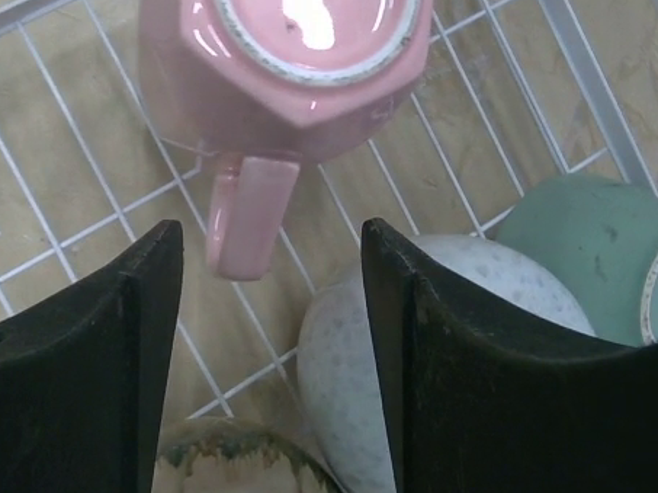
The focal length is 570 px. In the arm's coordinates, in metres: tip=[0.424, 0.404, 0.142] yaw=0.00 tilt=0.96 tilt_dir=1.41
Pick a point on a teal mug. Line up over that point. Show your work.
Teal mug: pixel (645, 274)
Where the gripper would land: (262, 227)
Gap right in the image ≈ 0.138 m
Gap up in the image ≈ -0.020 m
Image right, in the arm's axes = (cos(yaw), sin(yaw)) = (cos(0.00), sin(0.00)) = (1.000, 0.000)
Image up, in the arm's axes = (-sin(yaw), cos(yaw)) = (0.000, 1.000)
Move = gap right · image right + gap up · image up = 0.138 · (1.000, 0.000) + (-0.020) · (0.000, 1.000) = (0.138, -0.020) m
Goal = tip + move = (0.424, 0.404) + (0.138, -0.020) = (0.562, 0.384) m
Length of the move = √(0.138² + (-0.020)²) = 0.139 m
Lined up to begin with (within 0.02 m)? 0.139 ≥ 0.02, so no
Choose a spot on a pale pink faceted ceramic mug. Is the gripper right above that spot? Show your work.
Pale pink faceted ceramic mug: pixel (286, 2)
Where the gripper would land: (262, 227)
Gap right in the image ≈ -0.003 m
Gap up in the image ≈ 0.050 m
Image right, in the arm's axes = (cos(yaw), sin(yaw)) = (cos(0.00), sin(0.00)) = (1.000, 0.000)
Image up, in the arm's axes = (-sin(yaw), cos(yaw)) = (0.000, 1.000)
Move = gap right · image right + gap up · image up = -0.003 · (1.000, 0.000) + 0.050 · (0.000, 1.000) = (-0.003, 0.050) m
Goal = tip + move = (0.424, 0.404) + (-0.003, 0.050) = (0.421, 0.454) m
Length of the move = √((-0.003)² + 0.050²) = 0.050 m
Lined up (within 0.02 m)? 0.050 ≥ 0.02, so no
